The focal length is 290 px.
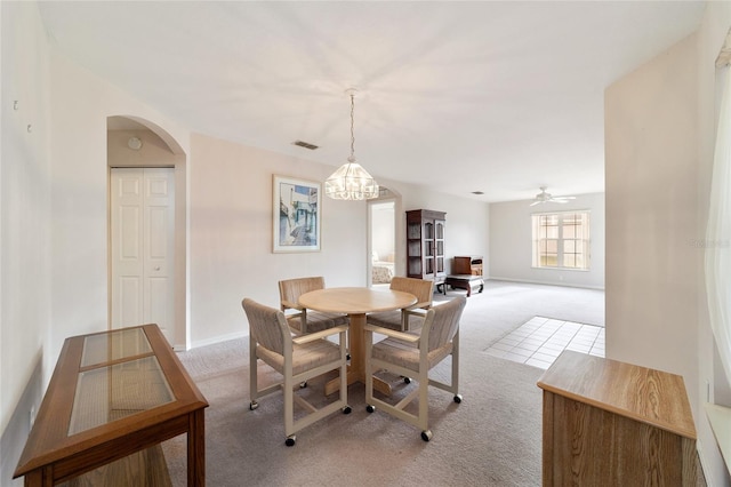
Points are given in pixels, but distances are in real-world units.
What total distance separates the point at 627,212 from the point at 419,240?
401 cm

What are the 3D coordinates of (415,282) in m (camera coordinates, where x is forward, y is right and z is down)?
(2.92, 0.50, 0.40)

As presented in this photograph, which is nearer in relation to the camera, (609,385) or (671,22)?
(609,385)

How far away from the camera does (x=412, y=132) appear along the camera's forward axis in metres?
3.16

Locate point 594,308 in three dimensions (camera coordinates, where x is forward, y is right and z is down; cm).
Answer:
(518, 409, 115)

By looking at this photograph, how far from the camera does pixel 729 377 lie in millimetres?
956

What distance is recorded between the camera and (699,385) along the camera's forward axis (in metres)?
1.54

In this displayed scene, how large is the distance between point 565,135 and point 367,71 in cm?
257

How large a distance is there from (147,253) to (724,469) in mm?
4475

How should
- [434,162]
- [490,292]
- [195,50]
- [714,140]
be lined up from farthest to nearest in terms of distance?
1. [490,292]
2. [434,162]
3. [195,50]
4. [714,140]

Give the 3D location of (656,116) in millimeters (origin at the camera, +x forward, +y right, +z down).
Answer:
(1816, 1822, -798)

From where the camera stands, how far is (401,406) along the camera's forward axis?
1963 millimetres

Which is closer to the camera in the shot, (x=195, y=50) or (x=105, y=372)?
(x=105, y=372)

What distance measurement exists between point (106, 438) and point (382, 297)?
188cm

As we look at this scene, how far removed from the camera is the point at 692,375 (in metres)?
1.60

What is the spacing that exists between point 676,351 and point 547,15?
2023 mm

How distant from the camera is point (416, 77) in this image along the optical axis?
2.09m

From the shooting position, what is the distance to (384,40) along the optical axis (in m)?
1.70

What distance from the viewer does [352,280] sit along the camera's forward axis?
4910 millimetres

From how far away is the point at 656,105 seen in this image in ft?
5.99

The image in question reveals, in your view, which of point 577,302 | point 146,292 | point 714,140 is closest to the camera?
point 714,140

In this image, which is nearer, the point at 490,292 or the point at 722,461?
the point at 722,461

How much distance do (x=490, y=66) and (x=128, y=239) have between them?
3.86 meters
